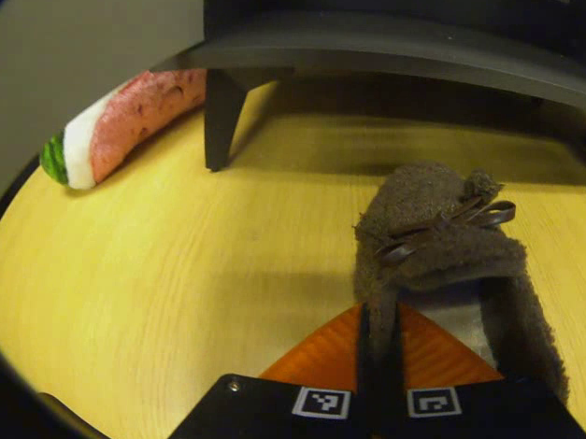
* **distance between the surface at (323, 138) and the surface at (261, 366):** 23.3 cm
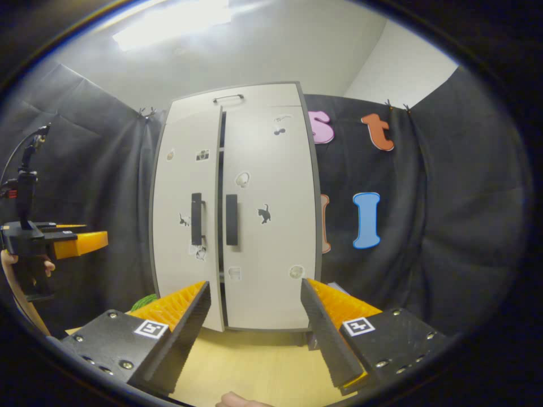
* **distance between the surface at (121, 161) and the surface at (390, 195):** 156.3 cm
